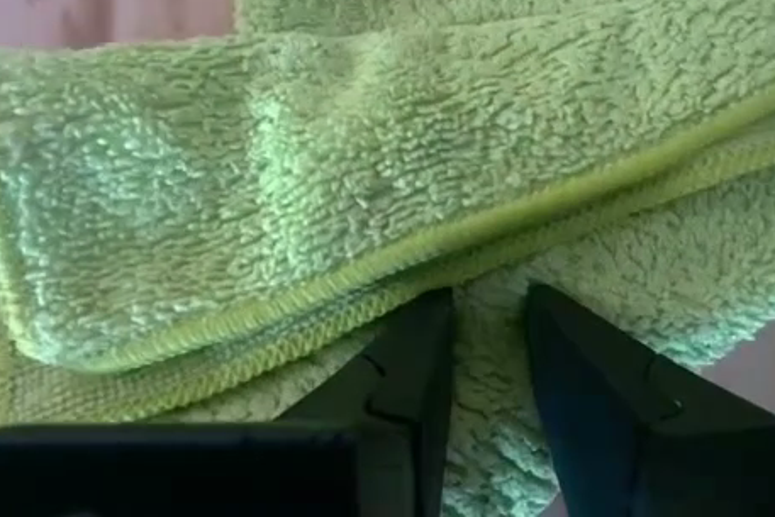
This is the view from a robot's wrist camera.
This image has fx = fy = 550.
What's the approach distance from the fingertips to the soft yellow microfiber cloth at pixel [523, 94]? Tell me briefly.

Approx. 15 mm.

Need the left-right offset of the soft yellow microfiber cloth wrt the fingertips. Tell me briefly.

About 5 mm to the right.

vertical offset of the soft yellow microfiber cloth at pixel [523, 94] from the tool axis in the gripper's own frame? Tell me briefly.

Shift 41 mm up.

